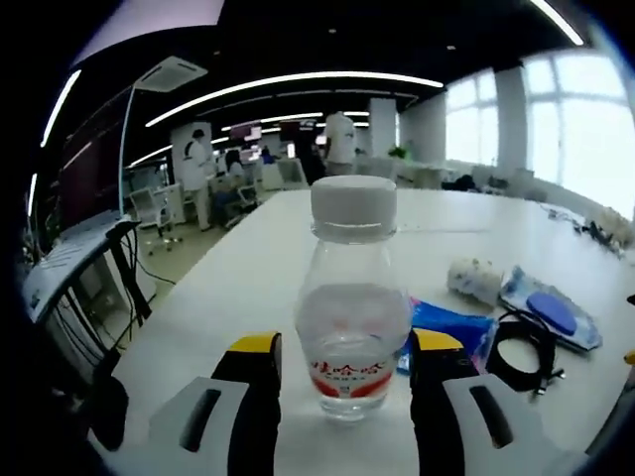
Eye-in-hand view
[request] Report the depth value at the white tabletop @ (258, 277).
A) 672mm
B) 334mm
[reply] B
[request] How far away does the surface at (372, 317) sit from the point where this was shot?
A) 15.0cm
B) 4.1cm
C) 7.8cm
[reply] C
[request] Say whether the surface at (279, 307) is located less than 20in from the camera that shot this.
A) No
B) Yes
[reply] B
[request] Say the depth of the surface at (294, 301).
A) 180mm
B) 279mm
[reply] B
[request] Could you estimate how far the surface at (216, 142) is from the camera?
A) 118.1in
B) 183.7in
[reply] B
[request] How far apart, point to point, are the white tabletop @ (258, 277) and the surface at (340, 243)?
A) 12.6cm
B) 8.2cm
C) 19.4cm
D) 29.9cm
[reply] D
